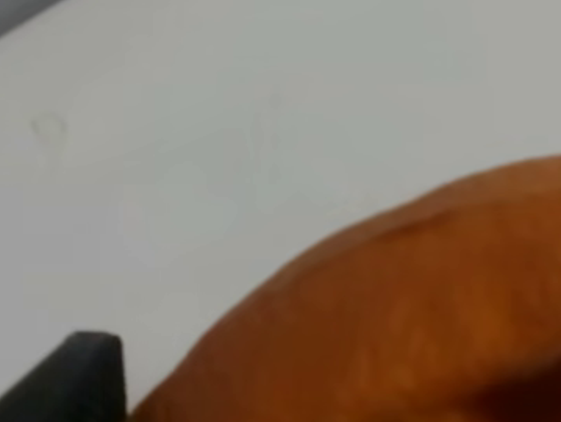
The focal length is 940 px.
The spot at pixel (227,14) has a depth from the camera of 30 centimeters.
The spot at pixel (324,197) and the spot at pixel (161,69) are 7 centimeters apart.
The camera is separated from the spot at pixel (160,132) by 29 centimeters.
